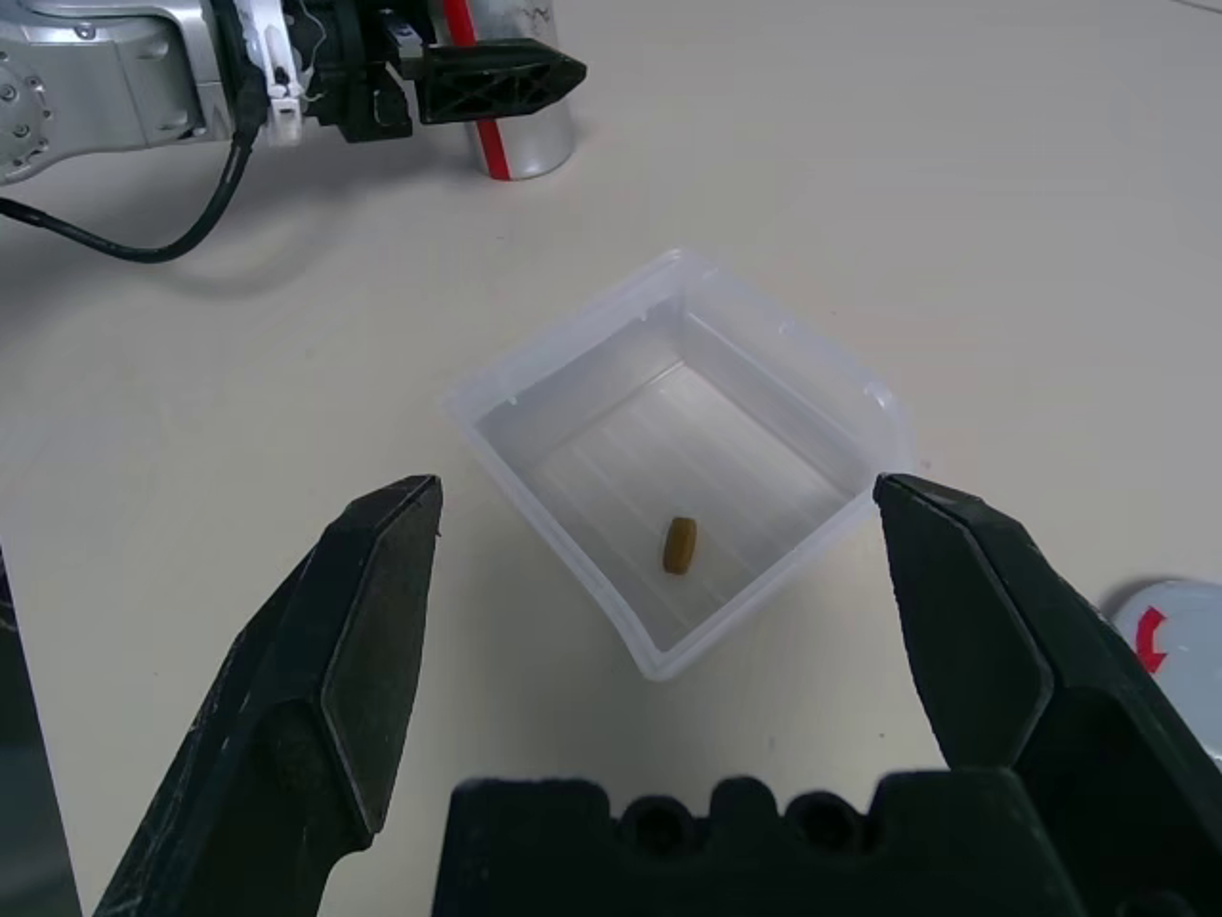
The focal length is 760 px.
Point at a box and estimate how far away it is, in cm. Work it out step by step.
Pixel: (673, 480)
Edge pixels: (548, 545), (819, 336)
Size in pixels = √((819 - 548)² + (545 - 336)²) = 342 px
Actual size ≈ 13.4 cm
Depth = focal length · actual size / size in pixels = 760 · 13.4 / 342 = 29.8 cm
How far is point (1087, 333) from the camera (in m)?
0.30
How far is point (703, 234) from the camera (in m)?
0.37
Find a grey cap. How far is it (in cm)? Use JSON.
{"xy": [1169, 633], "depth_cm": 22.1}
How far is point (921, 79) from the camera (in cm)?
42.5
